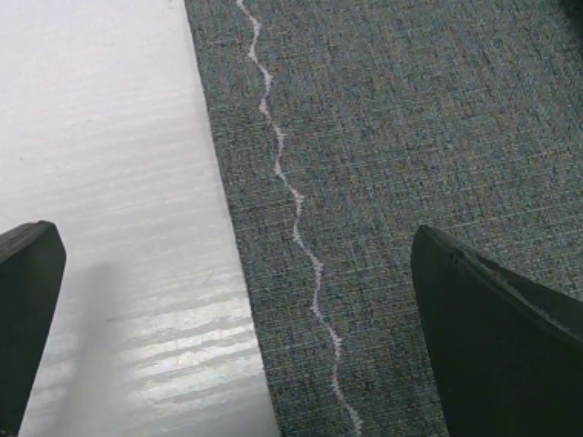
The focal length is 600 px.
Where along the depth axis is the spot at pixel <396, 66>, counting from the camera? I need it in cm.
20.3 centimetres
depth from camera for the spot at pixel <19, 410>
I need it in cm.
12.6 centimetres
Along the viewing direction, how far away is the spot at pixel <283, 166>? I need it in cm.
19.1 centimetres
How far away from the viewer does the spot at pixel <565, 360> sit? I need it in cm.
7.9 centimetres
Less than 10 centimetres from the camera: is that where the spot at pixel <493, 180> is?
no
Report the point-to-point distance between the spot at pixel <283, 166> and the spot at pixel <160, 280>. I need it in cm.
5.2 centimetres
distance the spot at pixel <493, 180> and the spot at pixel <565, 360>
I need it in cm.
12.2 centimetres
